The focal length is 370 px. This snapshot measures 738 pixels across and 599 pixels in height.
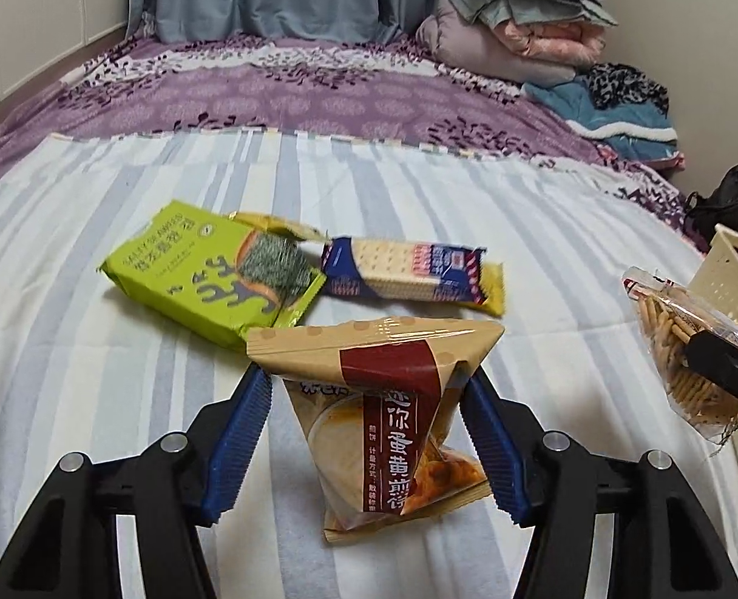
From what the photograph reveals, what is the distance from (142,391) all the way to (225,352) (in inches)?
2.35

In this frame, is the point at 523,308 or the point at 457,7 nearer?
the point at 523,308

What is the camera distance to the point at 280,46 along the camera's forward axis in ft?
3.283

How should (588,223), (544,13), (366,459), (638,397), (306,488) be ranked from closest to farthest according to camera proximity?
(366,459) < (306,488) < (638,397) < (588,223) < (544,13)

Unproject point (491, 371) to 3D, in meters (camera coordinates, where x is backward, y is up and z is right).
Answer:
(-0.240, -0.050, 0.083)

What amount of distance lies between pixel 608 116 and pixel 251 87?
1.092 m

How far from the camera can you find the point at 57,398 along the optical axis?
0.171 metres

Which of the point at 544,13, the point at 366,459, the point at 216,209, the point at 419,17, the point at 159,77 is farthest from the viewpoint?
the point at 419,17

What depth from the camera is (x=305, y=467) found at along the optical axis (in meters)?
0.184

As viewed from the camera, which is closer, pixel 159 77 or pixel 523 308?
pixel 523 308

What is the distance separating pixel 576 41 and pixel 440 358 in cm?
149.0

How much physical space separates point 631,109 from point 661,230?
2.592ft

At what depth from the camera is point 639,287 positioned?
5.69 inches

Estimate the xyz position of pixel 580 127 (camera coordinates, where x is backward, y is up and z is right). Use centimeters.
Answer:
(-94.0, 52.4, 66.5)

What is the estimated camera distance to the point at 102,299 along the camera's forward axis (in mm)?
228

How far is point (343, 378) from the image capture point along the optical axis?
10.6 centimetres

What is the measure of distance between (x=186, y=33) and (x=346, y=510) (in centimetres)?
148.7

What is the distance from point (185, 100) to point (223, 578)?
32.20 inches

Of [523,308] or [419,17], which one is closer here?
[523,308]

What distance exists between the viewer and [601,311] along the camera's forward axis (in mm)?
294

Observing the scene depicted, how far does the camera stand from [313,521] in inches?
6.51

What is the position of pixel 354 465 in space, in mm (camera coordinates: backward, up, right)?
(-116, -56, -5)

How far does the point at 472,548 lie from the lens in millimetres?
161
